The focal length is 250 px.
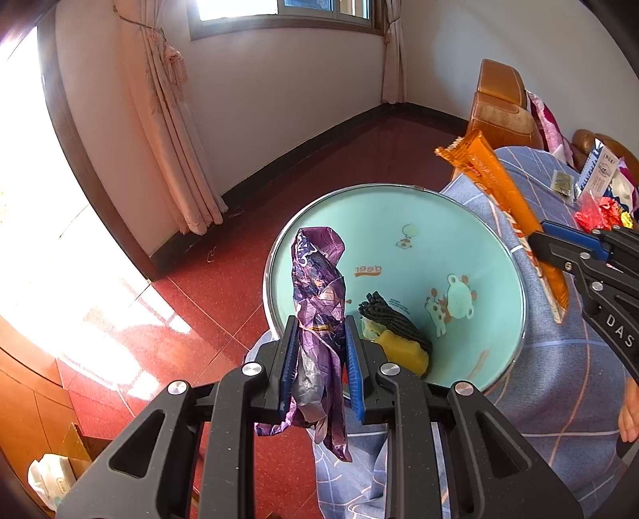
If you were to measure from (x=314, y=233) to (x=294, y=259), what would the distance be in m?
0.026

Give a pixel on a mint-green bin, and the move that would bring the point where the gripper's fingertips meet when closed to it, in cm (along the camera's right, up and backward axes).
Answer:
(399,224), offset (9.2, 7.9, -14.2)

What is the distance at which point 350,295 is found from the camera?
0.356m

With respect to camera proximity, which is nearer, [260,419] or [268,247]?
[260,419]

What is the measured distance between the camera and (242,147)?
1.045 m

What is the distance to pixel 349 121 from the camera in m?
1.707

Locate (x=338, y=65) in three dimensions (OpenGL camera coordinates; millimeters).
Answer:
(125, 1331, -1268)

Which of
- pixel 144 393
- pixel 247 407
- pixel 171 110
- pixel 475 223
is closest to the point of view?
pixel 247 407

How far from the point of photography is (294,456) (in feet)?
1.707

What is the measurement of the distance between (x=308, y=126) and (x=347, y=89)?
52.1cm

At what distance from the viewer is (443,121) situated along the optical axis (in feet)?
6.711

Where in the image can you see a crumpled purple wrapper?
(318,279)

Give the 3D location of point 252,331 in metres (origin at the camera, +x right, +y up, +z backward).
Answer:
(-0.226, -0.232, -0.782)

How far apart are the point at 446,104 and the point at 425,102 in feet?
0.759

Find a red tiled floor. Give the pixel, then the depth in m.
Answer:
[199,319], 0.807 m

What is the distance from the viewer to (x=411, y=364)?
0.288 metres

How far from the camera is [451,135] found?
1.853 metres

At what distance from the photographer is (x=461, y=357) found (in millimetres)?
222

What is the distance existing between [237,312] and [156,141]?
655 millimetres

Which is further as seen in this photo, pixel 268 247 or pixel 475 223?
pixel 268 247
